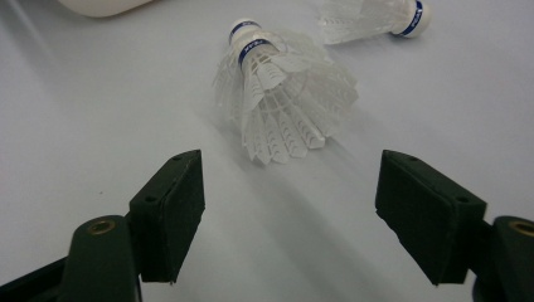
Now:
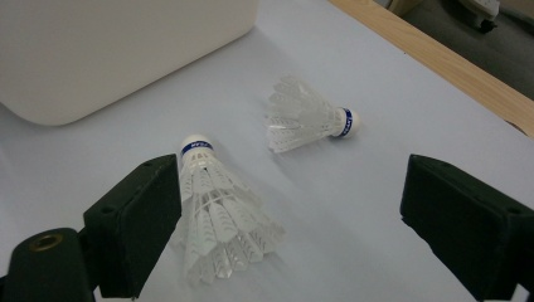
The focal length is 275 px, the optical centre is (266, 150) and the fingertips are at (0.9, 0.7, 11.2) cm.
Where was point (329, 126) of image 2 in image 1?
[391, 20]
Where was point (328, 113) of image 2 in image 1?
[394, 4]
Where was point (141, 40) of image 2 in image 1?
out of view
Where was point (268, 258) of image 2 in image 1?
[331, 147]
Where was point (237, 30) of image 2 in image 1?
out of view
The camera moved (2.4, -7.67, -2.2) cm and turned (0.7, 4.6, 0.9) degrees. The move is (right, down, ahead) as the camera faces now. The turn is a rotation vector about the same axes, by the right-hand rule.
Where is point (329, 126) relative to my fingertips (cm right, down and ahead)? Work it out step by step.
Match in image 1: (391, 20)
Lens distortion: small
With the camera's turn undone = (391, 20) rotated by (-0.7, -4.6, -0.9) degrees = (363, 26)
Parallax in y = 26 - 126 = -100 px
Pixels from centre = 26 - 150 = -124 px
Depth = (focal length × move down - pixels from centre × move ahead) / parallax = (275 × (-7.67) - (-124) × (-2.2)) / (-100) = (-2109.25 - 272.8) / (-100) = -2382.05 / (-100) = 23.8 cm
Right of the camera = (x - centre x) × depth / focal length = (329 - 266) × 23.8 / 275 = 5.5 cm
Down from the camera = (y - centre y) × depth / focal length = (126 - 150) × 23.8 / 275 = -2.1 cm
Offset = (right, down, depth) - fingertips = (5.5, -2.1, 23.8) - (0.9, 0.7, 11.2) = (4.6, -2.8, 12.6) cm
Between the fingers? no
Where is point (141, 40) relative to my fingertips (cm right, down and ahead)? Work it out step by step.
Match in image 1: out of view, so can't triangulate
Depth by eye ≈ 21.0 cm
Right of the camera = (x - centre x) × depth / focal length = (141 - 266) × 21.0 / 275 = -9.5 cm
Down from the camera = (y - centre y) × depth / focal length = (40 - 150) × 21.0 / 275 = -8.4 cm
Offset = (right, down, depth) - fingertips = (-9.5, -8.4, 21.0) - (0.9, 0.7, 11.2) = (-10.4, -9.1, 9.8) cm
Between the fingers? no
